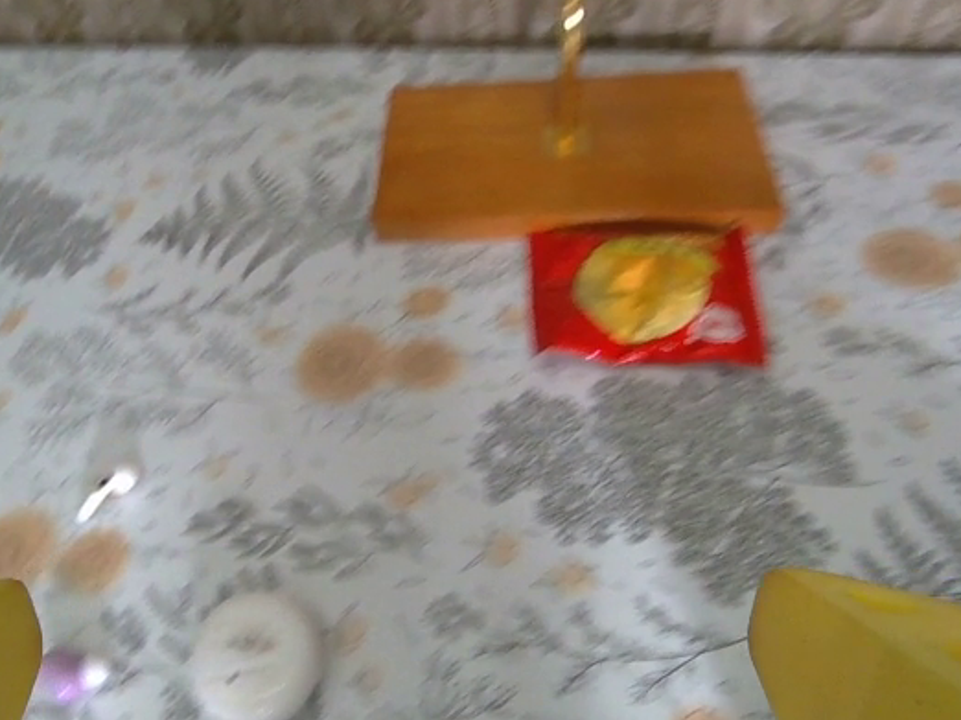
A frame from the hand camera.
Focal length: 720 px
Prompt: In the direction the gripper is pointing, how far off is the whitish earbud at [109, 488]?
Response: Estimated 20 centimetres.

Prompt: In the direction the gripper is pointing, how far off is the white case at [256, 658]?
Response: Estimated 12 centimetres.

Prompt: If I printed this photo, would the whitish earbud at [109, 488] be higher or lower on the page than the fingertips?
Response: In the photo, the whitish earbud at [109, 488] appears higher than the fingertips.

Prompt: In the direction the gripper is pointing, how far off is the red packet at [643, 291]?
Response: Estimated 24 centimetres.

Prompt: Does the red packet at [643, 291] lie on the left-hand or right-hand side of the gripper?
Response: The red packet at [643, 291]? right.

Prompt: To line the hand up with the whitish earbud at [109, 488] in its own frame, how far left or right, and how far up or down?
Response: Move the gripper 12 centimetres to the left and 13 centimetres down.

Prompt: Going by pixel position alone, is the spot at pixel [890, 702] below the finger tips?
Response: Yes.

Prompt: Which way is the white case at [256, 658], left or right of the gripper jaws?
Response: Left!

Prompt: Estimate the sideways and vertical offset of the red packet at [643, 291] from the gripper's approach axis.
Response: The in-plane displacement from the gripper axis to the red packet at [643, 291] amounts to 12 centimetres to the right and 5 centimetres down.

